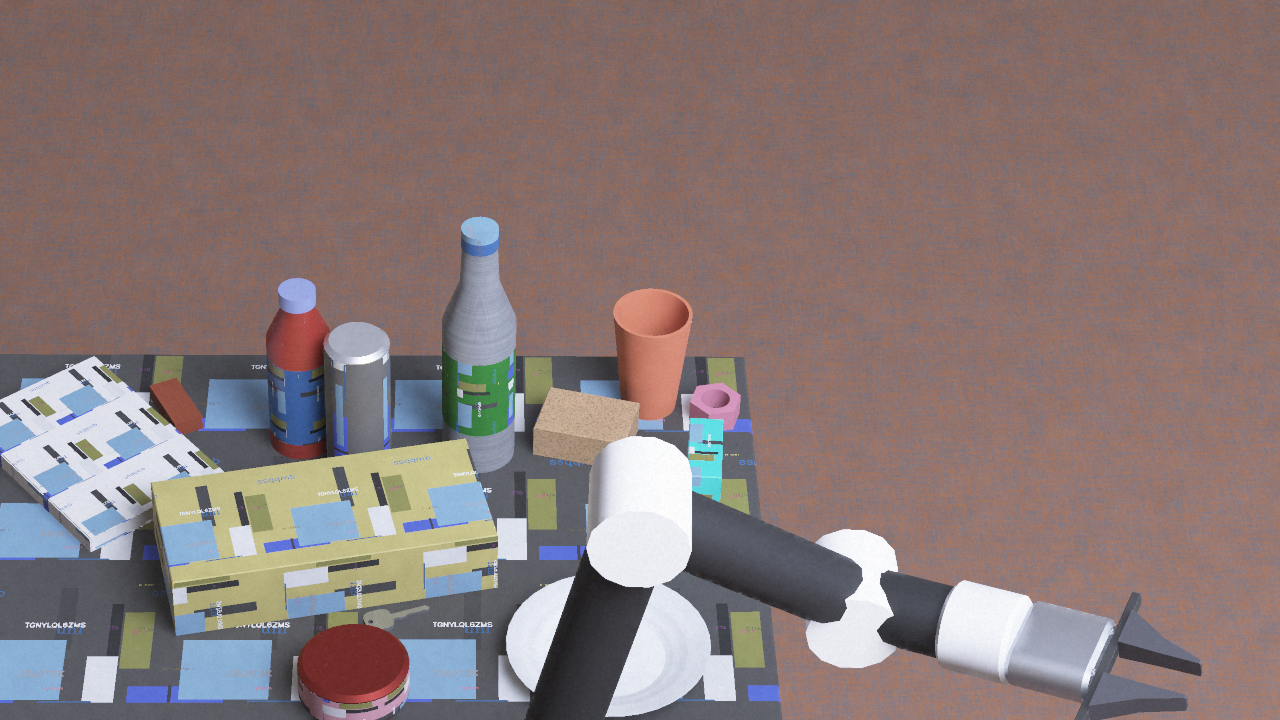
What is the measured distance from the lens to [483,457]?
2.621m

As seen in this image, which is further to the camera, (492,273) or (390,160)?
(390,160)

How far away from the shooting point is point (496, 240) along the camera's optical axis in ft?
8.226

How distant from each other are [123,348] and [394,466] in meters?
1.236

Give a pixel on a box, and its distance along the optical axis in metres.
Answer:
(581, 425), 2.637 metres

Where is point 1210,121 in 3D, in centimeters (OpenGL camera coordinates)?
(74.6, 31.2, -415.7)

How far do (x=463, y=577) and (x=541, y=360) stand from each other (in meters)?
0.299

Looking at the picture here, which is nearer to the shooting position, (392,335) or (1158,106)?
(392,335)

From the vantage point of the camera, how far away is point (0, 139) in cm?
402.2

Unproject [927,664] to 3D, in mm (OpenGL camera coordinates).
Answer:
(303, -321, -3357)

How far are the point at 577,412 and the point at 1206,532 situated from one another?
112.8 cm

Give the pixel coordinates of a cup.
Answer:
[651,348]

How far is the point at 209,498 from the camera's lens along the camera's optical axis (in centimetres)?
250.9

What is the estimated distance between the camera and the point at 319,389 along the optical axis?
8.521 feet

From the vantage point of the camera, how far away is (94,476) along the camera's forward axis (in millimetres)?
2588

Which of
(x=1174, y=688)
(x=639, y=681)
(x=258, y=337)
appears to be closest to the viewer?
(x=639, y=681)

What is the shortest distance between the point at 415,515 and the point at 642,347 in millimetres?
257

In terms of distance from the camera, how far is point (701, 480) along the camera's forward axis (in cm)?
250.9

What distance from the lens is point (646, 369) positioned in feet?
8.691
